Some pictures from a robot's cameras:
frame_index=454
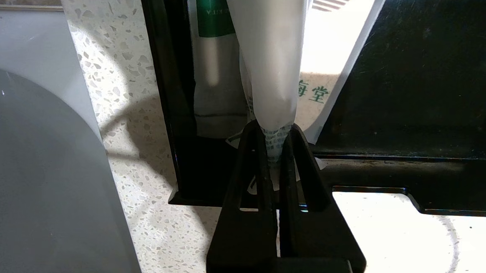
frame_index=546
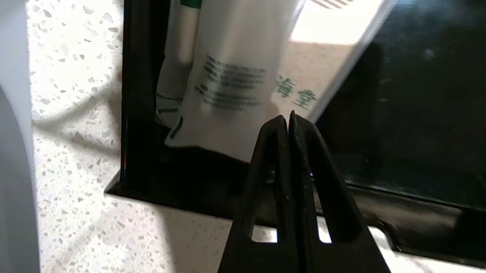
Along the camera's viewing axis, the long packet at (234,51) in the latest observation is fifteen centimetres out.
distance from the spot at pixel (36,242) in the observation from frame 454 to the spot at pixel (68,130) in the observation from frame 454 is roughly fifty-eight centimetres
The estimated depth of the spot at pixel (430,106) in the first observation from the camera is fifteen centimetres.
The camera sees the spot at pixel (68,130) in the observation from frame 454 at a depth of eighty-seven centimetres.
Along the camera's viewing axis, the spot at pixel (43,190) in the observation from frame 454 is ninety-nine centimetres out.
